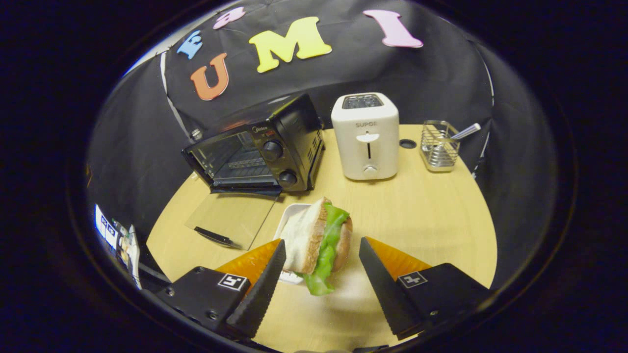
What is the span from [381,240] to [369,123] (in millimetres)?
233

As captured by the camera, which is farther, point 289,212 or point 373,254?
point 289,212

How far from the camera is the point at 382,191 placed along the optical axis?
0.319 meters

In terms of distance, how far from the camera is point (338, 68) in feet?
1.511

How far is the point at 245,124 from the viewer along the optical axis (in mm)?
235

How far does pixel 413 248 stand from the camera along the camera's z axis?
202mm

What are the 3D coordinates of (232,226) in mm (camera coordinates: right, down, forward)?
(-206, 129, 336)

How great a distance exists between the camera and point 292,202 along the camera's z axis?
1.161 ft

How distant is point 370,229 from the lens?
25.8 centimetres

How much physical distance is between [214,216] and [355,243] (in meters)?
0.387

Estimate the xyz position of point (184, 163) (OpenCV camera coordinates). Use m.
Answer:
(-0.694, -0.096, 0.609)

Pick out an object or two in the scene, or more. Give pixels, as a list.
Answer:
- sandwich [319, 239]
- white dish [296, 209]

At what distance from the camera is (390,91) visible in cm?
47.4

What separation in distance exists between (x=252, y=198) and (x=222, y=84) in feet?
2.462

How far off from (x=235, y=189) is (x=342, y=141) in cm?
30.5

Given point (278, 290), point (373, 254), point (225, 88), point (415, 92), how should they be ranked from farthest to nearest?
1. point (225, 88)
2. point (415, 92)
3. point (278, 290)
4. point (373, 254)

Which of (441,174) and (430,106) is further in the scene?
(430,106)

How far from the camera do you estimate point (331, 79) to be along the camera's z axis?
504 millimetres
